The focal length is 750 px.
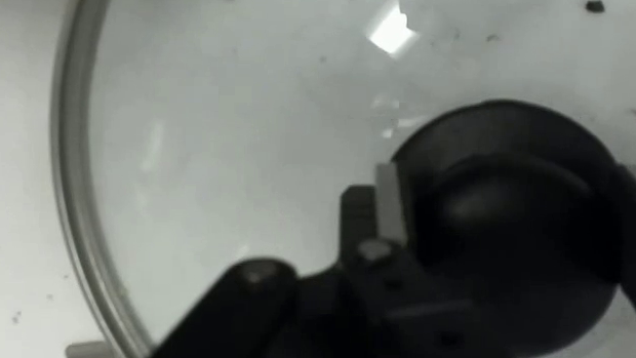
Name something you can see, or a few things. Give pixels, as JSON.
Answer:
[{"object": "glass lid", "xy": [529, 56]}]

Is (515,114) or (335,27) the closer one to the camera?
(515,114)

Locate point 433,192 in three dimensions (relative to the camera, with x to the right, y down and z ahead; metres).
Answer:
(0.024, 0.003, 0.157)

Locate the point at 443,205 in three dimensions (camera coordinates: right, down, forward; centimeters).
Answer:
(2.6, 0.5, 15.5)

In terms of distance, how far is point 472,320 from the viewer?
0.332 ft

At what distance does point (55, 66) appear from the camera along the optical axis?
21.7cm

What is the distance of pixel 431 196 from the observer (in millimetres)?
157

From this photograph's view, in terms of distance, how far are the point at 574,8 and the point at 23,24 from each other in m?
0.158

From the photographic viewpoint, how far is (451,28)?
0.668 ft

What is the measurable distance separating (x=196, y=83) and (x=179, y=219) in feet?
0.140

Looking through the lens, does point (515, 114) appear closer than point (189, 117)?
Yes

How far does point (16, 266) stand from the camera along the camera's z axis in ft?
0.830

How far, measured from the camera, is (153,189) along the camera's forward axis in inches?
9.18

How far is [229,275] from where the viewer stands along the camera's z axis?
4.75 inches

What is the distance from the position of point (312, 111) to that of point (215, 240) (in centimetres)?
5.2

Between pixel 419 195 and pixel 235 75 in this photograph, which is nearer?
pixel 419 195

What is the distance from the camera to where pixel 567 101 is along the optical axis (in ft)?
0.671

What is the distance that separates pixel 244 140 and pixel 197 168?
17 mm
